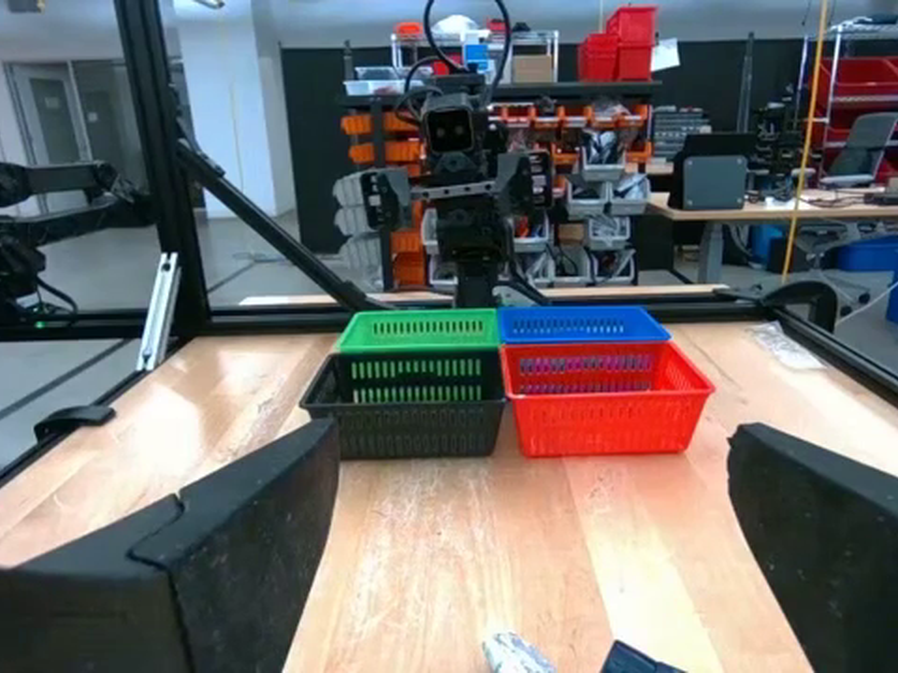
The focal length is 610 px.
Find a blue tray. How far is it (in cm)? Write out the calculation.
Pixel: (545, 324)
Edge pixels: (500, 325), (661, 325)
Size in the image = 661 - 500 = 161 px
Real size ≈ 15.5 cm
Depth = focal length * real size / size in the image = 610 * 15.5 / 161 = 58.7 cm
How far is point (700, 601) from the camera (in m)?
0.319
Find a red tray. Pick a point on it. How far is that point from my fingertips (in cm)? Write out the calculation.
Where the fingertips would meet: at (531, 445), depth ≈ 10.9 cm
Red tray: at (607, 399), depth ≈ 43.1 cm
Forward = object depth - fingertip depth = 43.1 - 10.9 = 32.2 cm
Right of the fingertips ≈ 8.5 cm
Down from the fingertips ≈ 2.2 cm
Total distance = sqrt(forward^2 + right^2 + down^2) = sqrt(32.2^2 + 8.5^2 + 2.2^2) = 33.4 cm
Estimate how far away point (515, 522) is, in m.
0.387
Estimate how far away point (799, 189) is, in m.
2.211
